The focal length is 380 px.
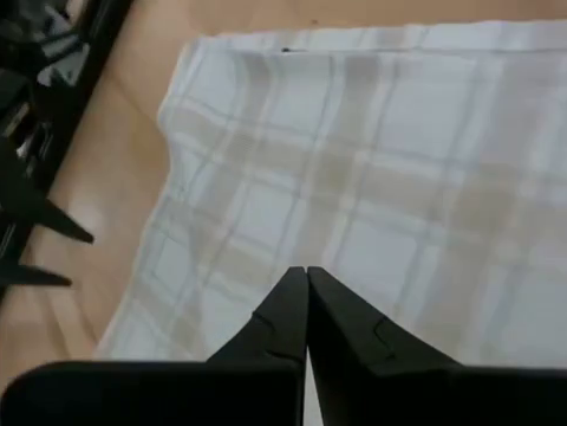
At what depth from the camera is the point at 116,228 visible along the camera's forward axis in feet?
1.189

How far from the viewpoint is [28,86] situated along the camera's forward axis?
23.8 centimetres

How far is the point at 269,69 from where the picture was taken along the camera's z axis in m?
0.268

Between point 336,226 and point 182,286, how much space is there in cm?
13.7

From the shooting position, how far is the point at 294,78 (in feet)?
0.828

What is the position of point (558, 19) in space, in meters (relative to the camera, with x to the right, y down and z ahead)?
(0.117, -0.082, 0.165)

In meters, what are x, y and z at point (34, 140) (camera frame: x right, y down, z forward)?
(-0.304, -0.089, 0.454)

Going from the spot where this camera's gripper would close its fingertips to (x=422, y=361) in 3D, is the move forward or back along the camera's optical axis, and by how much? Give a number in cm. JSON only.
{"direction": "back", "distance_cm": 5.1}

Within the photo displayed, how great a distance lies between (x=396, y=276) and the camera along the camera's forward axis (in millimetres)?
189

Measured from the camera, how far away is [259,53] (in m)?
0.277

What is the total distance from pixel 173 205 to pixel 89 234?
0.255 ft

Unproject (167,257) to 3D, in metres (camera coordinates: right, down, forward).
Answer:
(-0.094, 0.036, 0.305)

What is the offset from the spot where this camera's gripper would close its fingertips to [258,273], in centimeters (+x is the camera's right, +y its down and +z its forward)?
(-2.4, 2.0, 13.4)

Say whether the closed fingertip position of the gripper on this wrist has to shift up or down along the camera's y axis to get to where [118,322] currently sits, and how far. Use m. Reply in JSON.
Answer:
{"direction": "down", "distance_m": 0.078}

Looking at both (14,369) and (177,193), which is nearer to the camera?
(177,193)

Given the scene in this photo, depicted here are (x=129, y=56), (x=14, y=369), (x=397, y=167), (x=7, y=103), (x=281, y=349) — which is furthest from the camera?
(x=14, y=369)

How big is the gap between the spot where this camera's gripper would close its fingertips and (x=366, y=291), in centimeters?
9.7

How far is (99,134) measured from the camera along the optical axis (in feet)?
1.367

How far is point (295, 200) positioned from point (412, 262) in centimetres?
8.0

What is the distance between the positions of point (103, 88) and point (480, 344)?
44.3 cm

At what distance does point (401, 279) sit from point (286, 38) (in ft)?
0.587

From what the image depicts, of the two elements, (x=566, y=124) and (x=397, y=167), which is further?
(x=397, y=167)

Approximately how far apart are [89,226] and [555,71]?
404mm

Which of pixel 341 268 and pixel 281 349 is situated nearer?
pixel 281 349

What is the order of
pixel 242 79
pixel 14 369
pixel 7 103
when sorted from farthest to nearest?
pixel 14 369
pixel 242 79
pixel 7 103

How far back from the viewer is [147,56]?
1.246 feet

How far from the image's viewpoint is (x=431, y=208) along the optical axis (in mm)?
184
